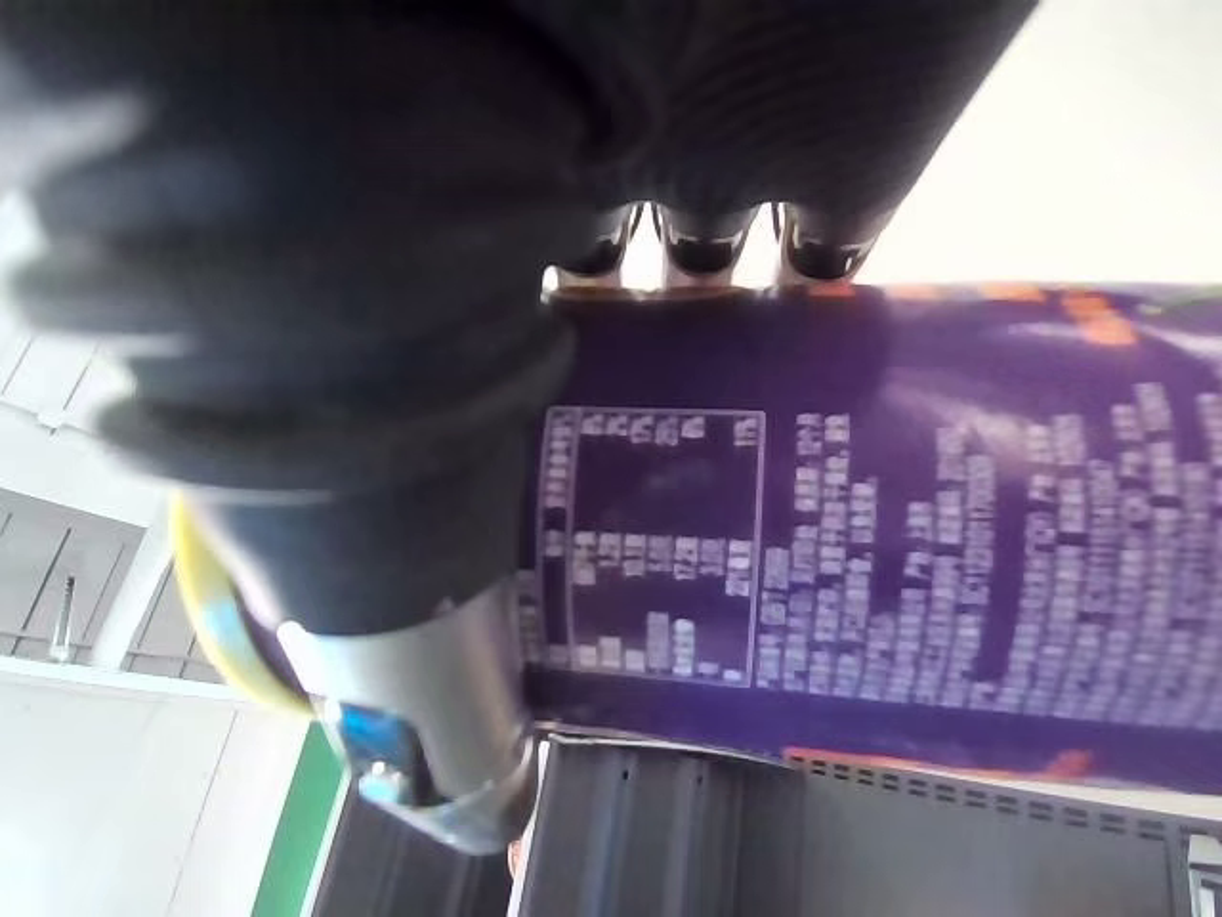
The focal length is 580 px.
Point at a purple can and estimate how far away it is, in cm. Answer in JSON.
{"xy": [860, 520], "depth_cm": 7.2}
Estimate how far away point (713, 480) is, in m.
0.076
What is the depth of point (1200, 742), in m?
0.071
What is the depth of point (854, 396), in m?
0.075
